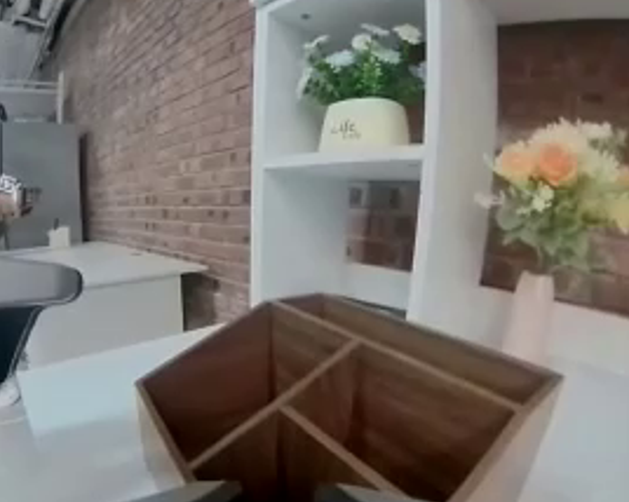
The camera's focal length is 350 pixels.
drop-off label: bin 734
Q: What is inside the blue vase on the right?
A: The vase on the right is pale pink, not blue, and it holds a bouquet with orange and cream flowers.
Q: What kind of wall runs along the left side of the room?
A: It is a wall of reddish-brown bricks.
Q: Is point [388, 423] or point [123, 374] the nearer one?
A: Point [388, 423]
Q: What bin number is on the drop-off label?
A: Bin 734
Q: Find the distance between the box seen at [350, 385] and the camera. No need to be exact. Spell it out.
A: One hundred ninety-three millimetres
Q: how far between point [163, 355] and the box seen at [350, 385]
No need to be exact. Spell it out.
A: Three hundred seventeen millimetres
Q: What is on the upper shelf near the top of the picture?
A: It is a cream-colored pot holding white flowers and green leaves.
